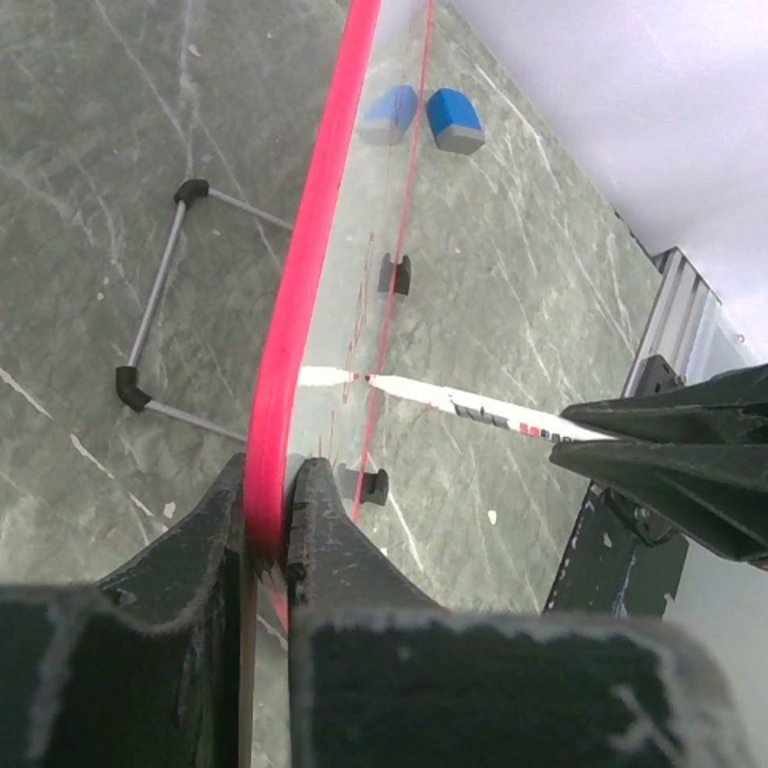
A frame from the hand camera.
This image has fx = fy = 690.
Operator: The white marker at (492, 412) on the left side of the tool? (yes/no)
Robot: no
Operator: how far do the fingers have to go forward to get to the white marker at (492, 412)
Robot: About 8.2 centimeters.
